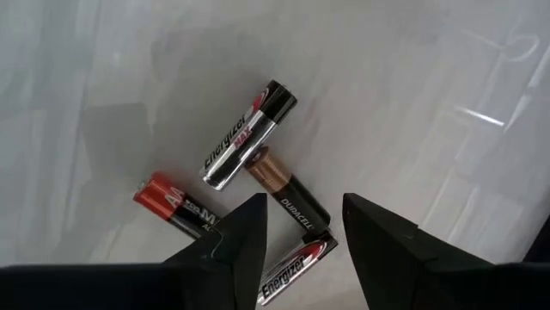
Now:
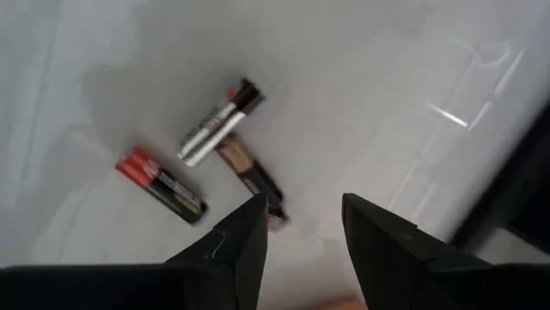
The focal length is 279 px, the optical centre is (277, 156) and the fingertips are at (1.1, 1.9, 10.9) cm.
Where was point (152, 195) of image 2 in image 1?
[178, 228]
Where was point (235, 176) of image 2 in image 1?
[271, 197]
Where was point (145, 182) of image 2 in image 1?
[168, 212]
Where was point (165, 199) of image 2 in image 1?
[192, 231]
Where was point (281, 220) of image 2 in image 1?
[327, 245]
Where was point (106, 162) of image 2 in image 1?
[128, 196]
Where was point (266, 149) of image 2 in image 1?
[303, 164]
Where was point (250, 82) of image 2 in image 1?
[280, 83]
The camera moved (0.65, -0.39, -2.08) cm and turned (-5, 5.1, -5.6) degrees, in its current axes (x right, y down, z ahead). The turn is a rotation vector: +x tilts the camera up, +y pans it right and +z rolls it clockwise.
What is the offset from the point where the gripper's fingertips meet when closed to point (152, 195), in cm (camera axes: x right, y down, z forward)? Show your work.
In image 1: (178, 228)
Lens distortion: small
Without the rotation = (178, 228) rotated by (5, -5.1, 5.6) degrees = (145, 193)
Parallax in x = 145 - 152 = -7 px, too small to triangulate
Depth ~ 13.4 cm
Right of the camera = (x - centre x) * depth / focal length = (152 - 277) * 13.4 / 279 = -6.0 cm
Down from the camera = (y - centre y) * depth / focal length = (195 - 156) * 13.4 / 279 = 1.9 cm
Offset = (right, down, depth) - fingertips = (-6.0, 1.9, 13.4) - (1.1, 1.9, 10.9) = (-7.1, 0.0, 2.5) cm
Between the fingers? no
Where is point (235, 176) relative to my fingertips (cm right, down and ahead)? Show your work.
In image 1: (271, 197)
Lens distortion: small
Without the rotation = (271, 197) rotated by (5, -5.1, 5.6) degrees = (243, 171)
Parallax in x = 243 - 235 = 8 px, too small to triangulate
Depth ~ 15.6 cm
Right of the camera = (x - centre x) * depth / focal length = (235 - 277) * 15.6 / 279 = -2.3 cm
Down from the camera = (y - centre y) * depth / focal length = (176 - 156) * 15.6 / 279 = 1.1 cm
Offset = (right, down, depth) - fingertips = (-2.3, 1.1, 15.6) - (1.1, 1.9, 10.9) = (-3.4, -0.8, 4.7) cm
Between the fingers? no
